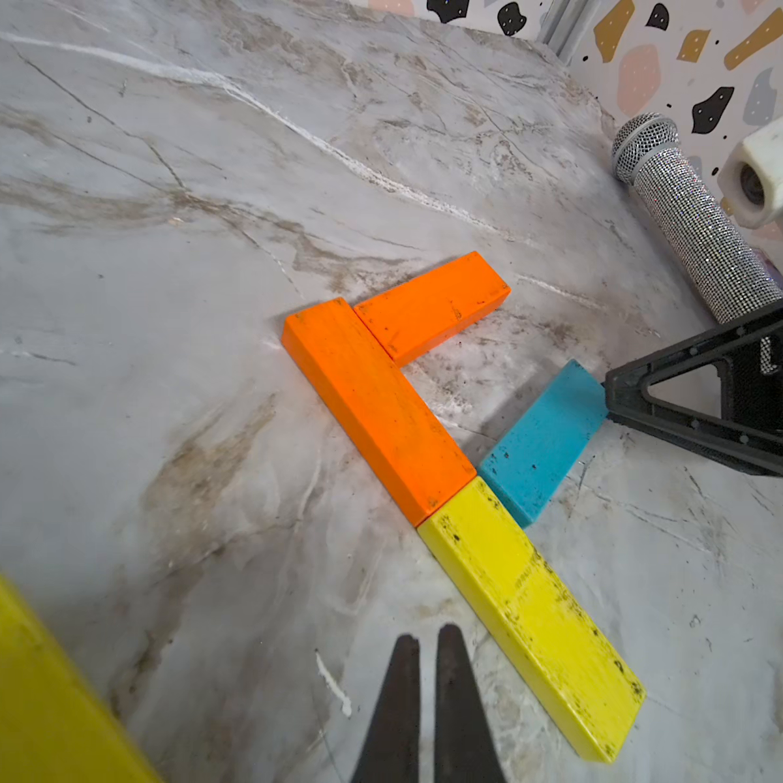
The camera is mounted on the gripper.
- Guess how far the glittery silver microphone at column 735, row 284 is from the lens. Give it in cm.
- About 30.9 cm.
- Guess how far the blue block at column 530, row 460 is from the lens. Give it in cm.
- About 18.0 cm.
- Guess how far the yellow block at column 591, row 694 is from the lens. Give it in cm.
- About 14.3 cm.
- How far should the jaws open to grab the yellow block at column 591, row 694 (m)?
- About 0.031 m, judging by the image.
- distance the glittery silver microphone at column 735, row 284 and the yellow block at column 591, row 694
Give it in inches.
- Around 11.4 in, point to point.
